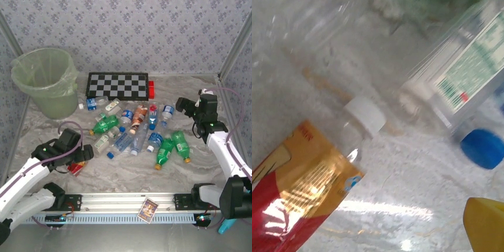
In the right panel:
Is the red-and-orange label near x=296, y=207 sitting left or right of the fingertips?
left
Ignoring left-right and up-down, how far ahead of the fingers along the gripper's pointing direction is the red-and-orange label near x=296, y=207 (centimeters)?
3.4 cm
